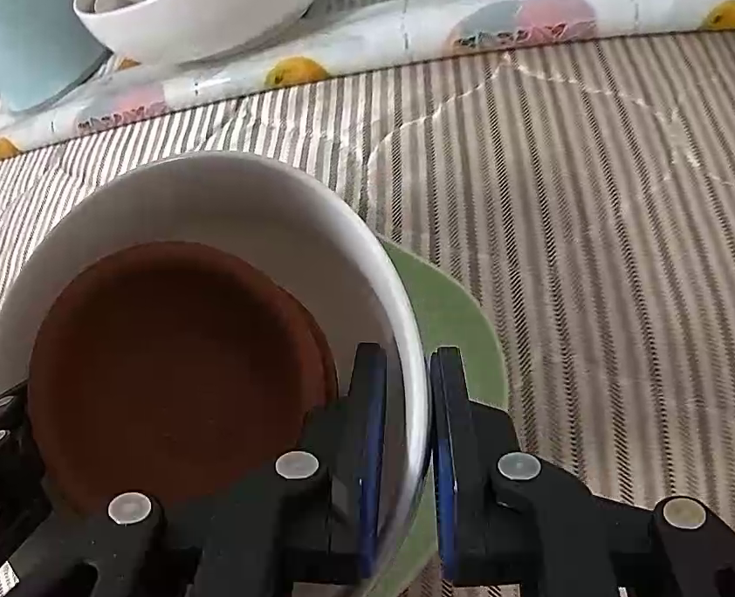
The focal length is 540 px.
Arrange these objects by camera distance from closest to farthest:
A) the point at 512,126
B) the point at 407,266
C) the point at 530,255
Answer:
the point at 407,266 → the point at 530,255 → the point at 512,126

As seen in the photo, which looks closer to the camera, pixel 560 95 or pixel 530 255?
pixel 530 255

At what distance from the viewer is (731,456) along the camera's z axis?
0.153 meters

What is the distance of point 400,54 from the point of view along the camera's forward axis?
25.6 cm

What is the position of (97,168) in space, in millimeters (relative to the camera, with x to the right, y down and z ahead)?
(-172, -76, 301)

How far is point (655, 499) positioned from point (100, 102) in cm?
36.0

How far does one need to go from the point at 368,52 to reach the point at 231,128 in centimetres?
8.7

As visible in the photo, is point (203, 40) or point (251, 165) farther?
point (203, 40)

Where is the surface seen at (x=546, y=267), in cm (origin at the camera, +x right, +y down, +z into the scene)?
(7.0, -1.1, 20.2)

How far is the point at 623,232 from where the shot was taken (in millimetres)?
199

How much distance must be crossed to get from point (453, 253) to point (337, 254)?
0.341ft

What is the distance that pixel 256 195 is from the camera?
0.129 meters

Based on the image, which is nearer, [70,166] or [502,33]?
[502,33]

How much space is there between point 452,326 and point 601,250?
0.085 m

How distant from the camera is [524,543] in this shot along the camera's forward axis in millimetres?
70

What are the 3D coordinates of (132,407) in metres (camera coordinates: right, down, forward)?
(-0.057, 0.028, 0.120)

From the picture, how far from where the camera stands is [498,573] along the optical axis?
69 mm

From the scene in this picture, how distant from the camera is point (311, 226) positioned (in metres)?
0.124

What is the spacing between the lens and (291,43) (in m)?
0.270

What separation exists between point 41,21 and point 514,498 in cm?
41.3

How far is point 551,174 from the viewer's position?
0.719ft

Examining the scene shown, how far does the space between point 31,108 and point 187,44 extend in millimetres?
197

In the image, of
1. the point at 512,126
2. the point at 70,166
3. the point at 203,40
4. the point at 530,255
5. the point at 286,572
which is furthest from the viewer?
the point at 70,166
